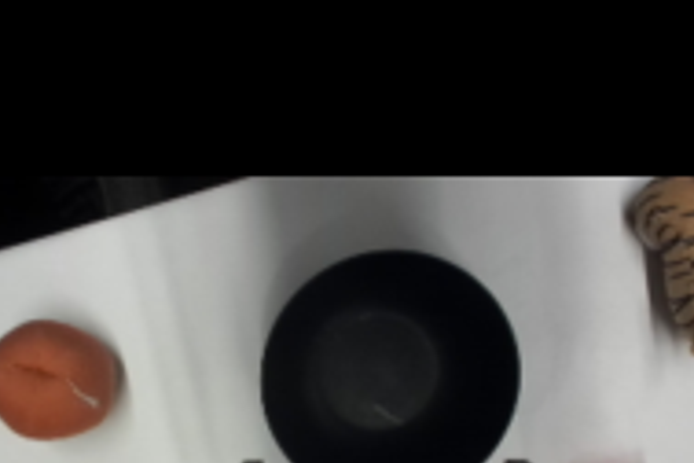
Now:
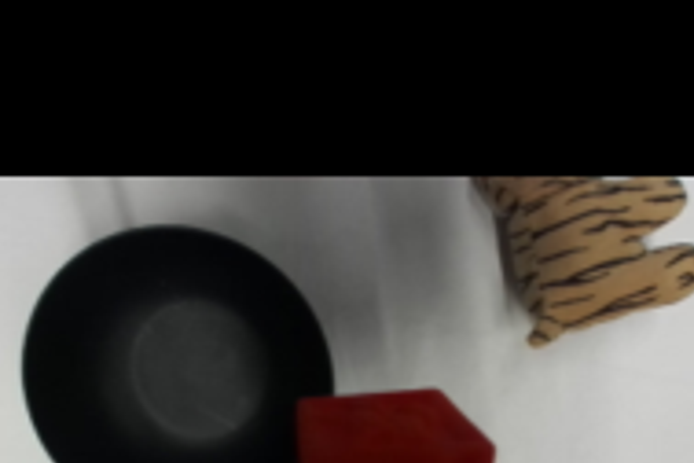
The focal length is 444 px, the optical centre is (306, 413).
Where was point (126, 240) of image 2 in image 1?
[359, 260]
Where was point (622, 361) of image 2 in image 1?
out of view
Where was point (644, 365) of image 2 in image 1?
out of view
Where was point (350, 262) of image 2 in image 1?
[515, 285]
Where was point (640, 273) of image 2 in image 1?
out of view
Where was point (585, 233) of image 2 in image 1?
out of view
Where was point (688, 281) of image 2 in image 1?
out of view
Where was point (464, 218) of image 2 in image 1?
[617, 250]
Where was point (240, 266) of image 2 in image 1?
[440, 283]
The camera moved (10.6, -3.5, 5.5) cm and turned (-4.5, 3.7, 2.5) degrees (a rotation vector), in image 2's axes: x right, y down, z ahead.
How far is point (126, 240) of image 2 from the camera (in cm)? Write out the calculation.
Same point in image 1: (359, 260)
Lens distortion: small
Corrected for the turn = (359, 260) rotated by (4.5, -3.7, -2.5) degrees = (324, 219)
Parallax in x = 324 - 126 = 198 px
Pixels from centre = 324 - 306 = 18 px
Depth = (focal length * move right - pixels from centre * move ahead) / parallax = (444 * 10.6 - 18 * 5.5) / 198 = (4706.4 - 99) / 198 = 4607.4 / 198 = 23.3 cm
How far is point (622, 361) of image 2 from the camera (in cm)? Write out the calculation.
Same point in image 1: out of view, so can't triangulate
Depth by eye ~ 30.5 cm
